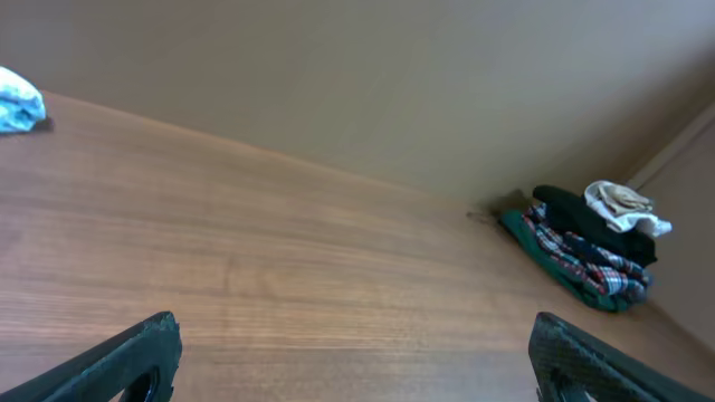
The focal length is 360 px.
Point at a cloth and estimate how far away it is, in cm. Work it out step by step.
Location: (20, 96)
Opposite edges: (22, 78), (22, 131)
Apparent span = 131 - 78 = 53 px
Real span: about 6.0 cm
Depth = focal length * real span / apparent span = 360 * 6.0 / 53 = 40.8 cm
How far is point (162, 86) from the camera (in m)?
0.511
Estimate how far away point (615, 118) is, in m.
0.787
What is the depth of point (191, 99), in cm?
53.3
